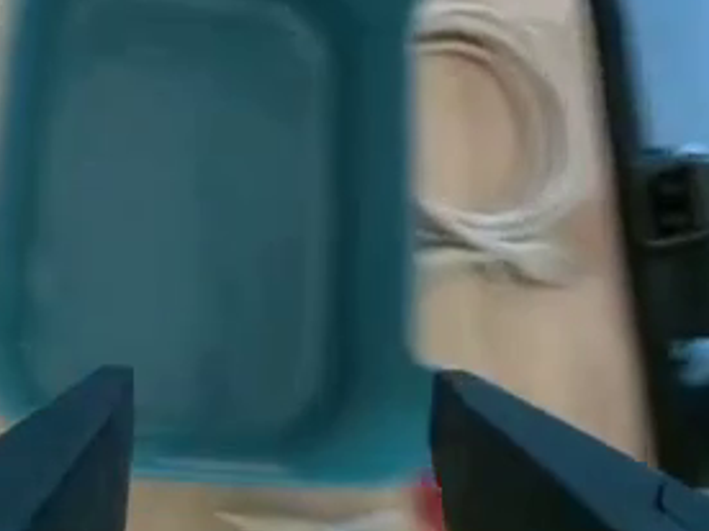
### Camera-to-point (330, 522) range (centimeters)?
40.9

### whether point (453, 8) is farther from the viewer than point (335, 260)
yep

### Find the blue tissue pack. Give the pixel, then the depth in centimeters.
not in view

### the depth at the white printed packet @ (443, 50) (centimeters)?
can't see any white printed packet

### The bin @ (209, 175) and point (340, 486): which one is nearer to the camera?
point (340, 486)

